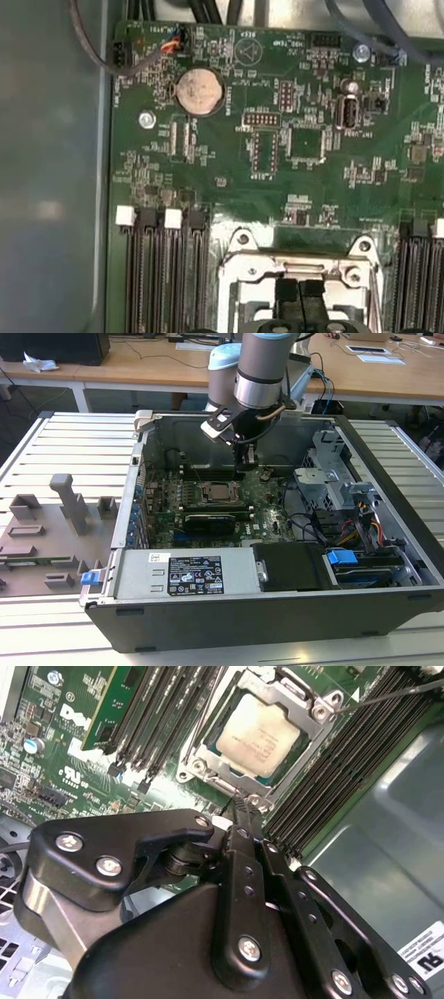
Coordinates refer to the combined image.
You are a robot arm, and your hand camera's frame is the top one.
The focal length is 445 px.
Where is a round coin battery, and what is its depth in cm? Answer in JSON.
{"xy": [200, 93], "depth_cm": 19.3}
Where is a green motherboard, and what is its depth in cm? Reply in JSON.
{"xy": [311, 147], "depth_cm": 20.1}
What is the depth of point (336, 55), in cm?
19.9
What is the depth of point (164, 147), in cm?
20.0
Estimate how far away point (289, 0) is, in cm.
21.1
